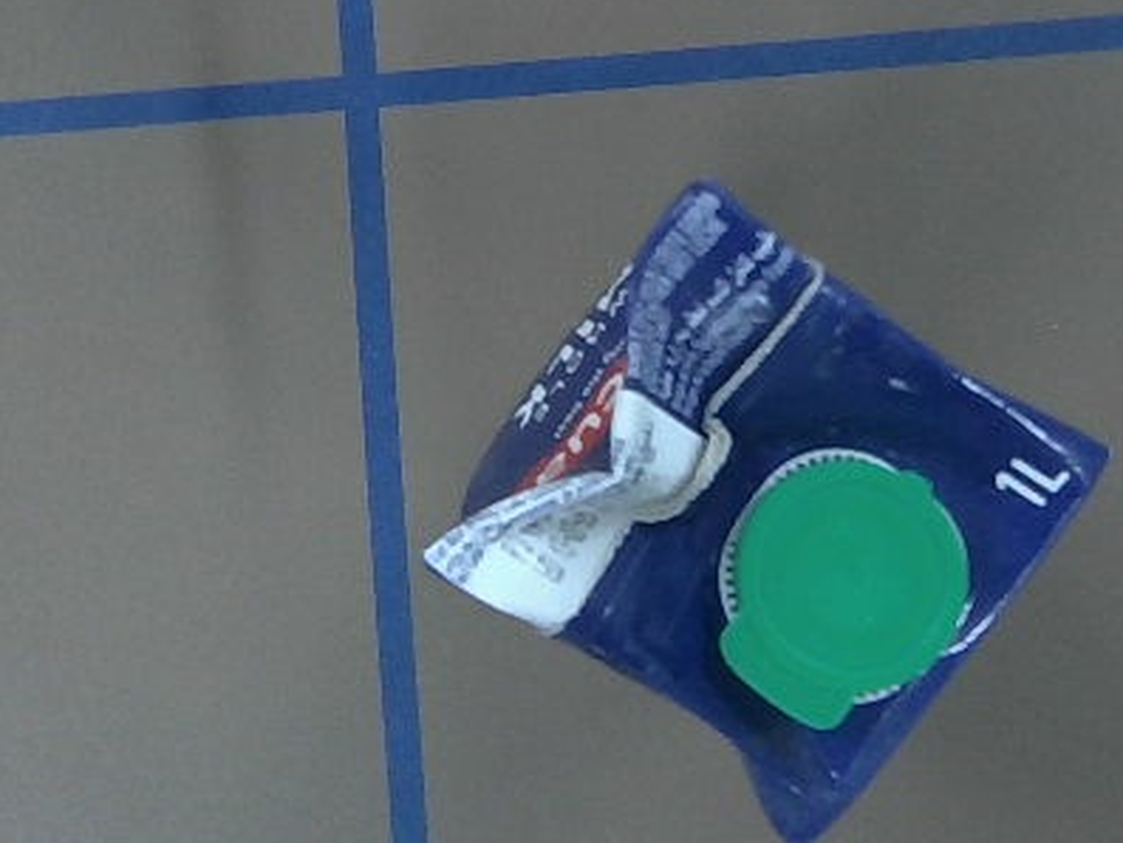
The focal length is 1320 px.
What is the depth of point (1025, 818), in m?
0.367
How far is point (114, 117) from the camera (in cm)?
37.8
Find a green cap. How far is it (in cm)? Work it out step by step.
Position in the image: (850, 553)
Edge pixels: (721, 654), (949, 517)
Size in the image = √((949 - 721)² + (654 - 517)²) = 266 px
Actual size ≈ 3.5 cm
Distance from the camera = focal length × actual size / size in the image = 1320 × 3.5 / 266 = 17.4 cm
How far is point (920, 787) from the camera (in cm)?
36.8
